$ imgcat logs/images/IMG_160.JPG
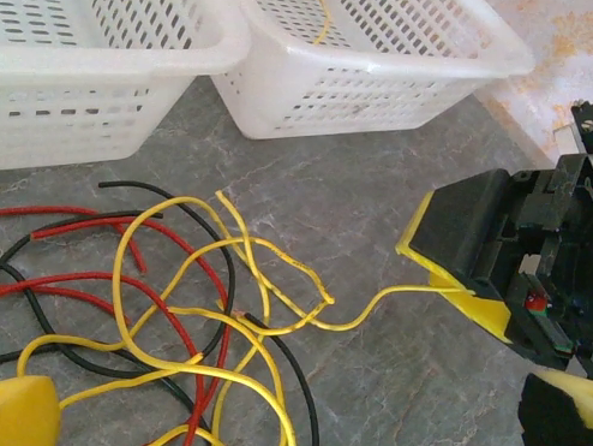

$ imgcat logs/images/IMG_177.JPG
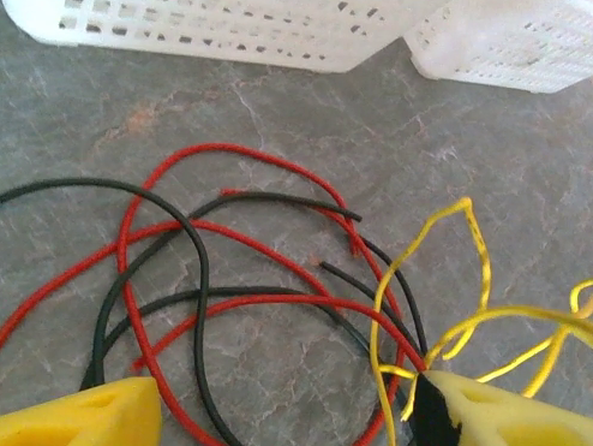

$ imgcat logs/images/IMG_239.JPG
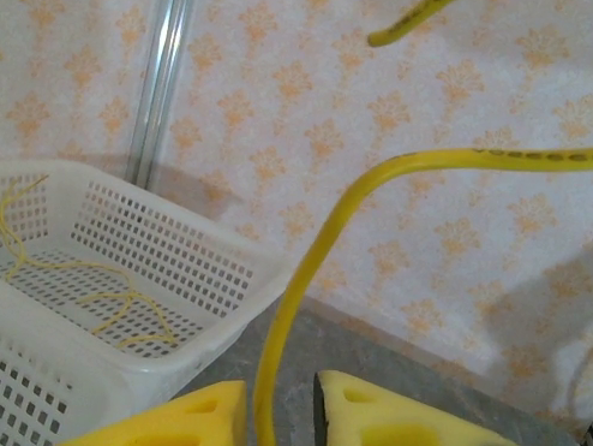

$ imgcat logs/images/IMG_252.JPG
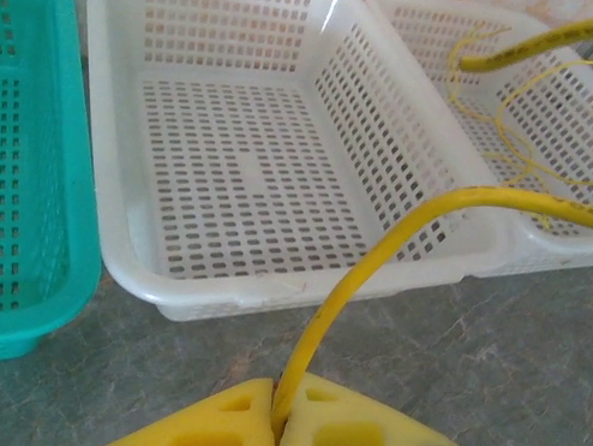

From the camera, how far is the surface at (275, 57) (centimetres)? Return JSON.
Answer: {"answer_cm": 50.9}
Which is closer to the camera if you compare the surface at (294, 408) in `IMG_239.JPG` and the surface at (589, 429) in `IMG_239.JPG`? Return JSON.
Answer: {"answer": "surface at (294, 408) in `IMG_239.JPG`"}
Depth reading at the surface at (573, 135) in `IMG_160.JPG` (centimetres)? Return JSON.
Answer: {"answer_cm": 24.8}
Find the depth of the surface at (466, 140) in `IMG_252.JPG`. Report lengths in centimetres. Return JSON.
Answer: {"answer_cm": 37.5}
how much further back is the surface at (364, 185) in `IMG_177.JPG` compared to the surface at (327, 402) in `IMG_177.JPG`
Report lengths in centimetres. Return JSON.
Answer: {"answer_cm": 7.8}
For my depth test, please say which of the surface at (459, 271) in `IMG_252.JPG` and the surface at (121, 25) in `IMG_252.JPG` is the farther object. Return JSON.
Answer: {"answer": "surface at (121, 25) in `IMG_252.JPG`"}
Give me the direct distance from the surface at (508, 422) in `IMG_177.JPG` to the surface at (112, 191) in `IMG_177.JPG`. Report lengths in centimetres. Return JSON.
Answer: {"answer_cm": 16.1}
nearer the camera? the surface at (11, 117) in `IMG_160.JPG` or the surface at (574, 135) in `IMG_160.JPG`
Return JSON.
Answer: {"answer": "surface at (11, 117) in `IMG_160.JPG`"}
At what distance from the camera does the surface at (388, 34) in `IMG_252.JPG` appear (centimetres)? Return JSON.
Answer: {"answer_cm": 45.3}
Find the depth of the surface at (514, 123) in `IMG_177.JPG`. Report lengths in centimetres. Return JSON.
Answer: {"answer_cm": 40.1}
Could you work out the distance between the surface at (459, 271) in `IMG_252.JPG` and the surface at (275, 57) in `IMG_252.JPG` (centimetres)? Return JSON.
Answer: {"answer_cm": 32.8}
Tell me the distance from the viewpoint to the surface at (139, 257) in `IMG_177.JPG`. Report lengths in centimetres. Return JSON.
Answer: {"answer_cm": 17.2}
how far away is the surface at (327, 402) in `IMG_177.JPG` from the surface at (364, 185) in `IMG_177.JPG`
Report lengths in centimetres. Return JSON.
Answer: {"answer_cm": 12.2}
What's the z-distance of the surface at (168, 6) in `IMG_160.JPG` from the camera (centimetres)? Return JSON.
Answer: {"answer_cm": 26.4}
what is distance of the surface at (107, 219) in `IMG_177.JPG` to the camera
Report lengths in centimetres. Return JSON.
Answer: {"answer_cm": 17.9}
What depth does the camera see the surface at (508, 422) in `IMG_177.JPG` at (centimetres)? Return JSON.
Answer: {"answer_cm": 7.1}
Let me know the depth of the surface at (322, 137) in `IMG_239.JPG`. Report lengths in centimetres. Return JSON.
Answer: {"answer_cm": 66.2}
